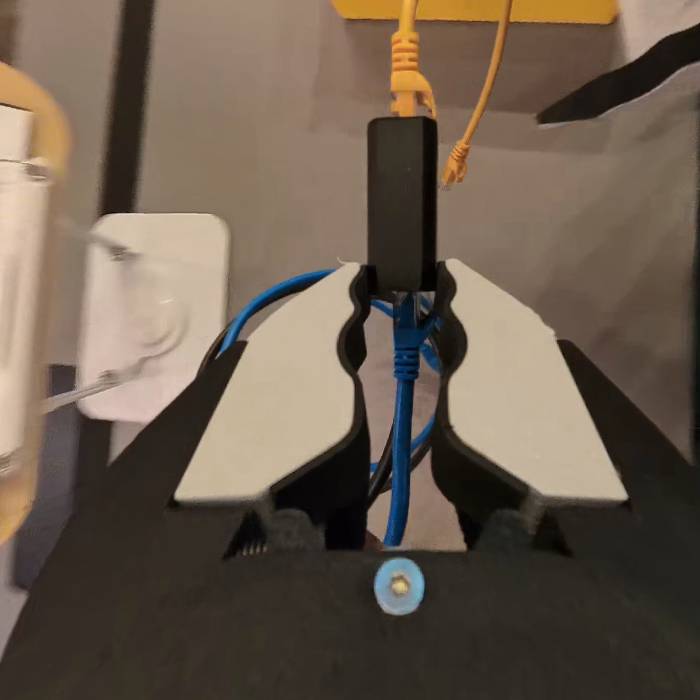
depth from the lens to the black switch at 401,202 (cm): 11.6
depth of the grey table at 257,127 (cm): 43.3
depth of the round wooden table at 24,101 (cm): 29.9
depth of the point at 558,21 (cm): 32.8
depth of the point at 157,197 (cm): 47.5
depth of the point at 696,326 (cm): 34.7
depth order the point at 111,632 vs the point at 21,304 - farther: point at 21,304
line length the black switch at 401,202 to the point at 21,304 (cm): 29.3
